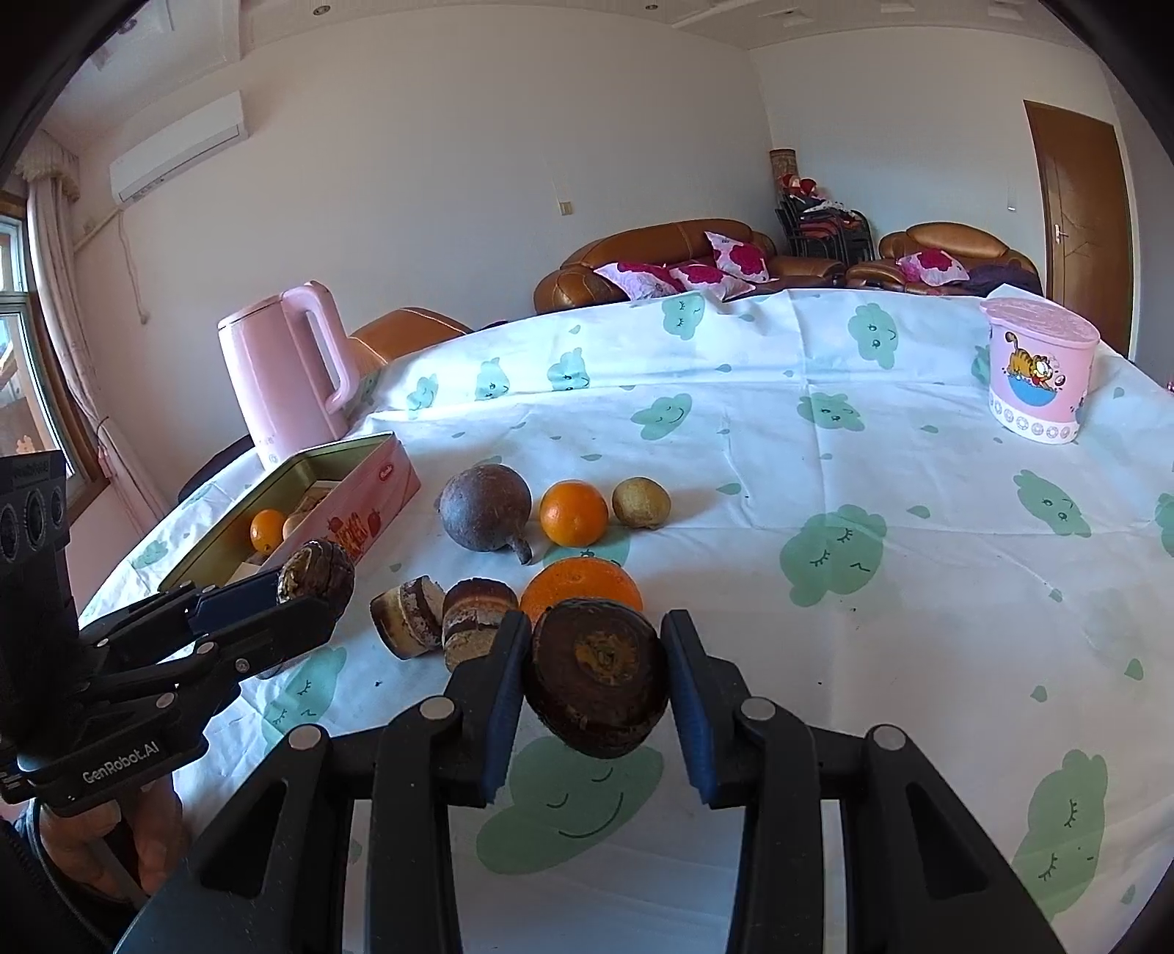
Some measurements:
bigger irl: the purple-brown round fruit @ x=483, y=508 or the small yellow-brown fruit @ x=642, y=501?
purple-brown round fruit
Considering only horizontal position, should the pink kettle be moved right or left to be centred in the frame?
right
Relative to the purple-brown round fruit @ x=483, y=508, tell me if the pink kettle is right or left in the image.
left
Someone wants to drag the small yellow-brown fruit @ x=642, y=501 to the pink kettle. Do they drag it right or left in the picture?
left
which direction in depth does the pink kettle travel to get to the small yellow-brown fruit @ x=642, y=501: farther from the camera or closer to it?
closer
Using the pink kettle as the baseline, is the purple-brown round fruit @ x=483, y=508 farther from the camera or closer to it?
closer
